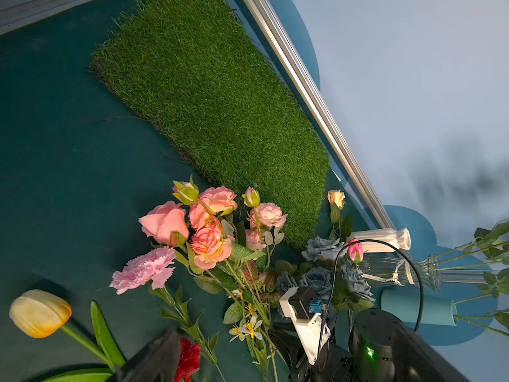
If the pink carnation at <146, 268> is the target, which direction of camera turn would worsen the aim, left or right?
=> right
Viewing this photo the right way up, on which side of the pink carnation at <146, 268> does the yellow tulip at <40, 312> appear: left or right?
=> left
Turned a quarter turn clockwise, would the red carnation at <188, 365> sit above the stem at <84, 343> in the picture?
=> no
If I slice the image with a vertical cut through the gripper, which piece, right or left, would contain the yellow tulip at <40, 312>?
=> left
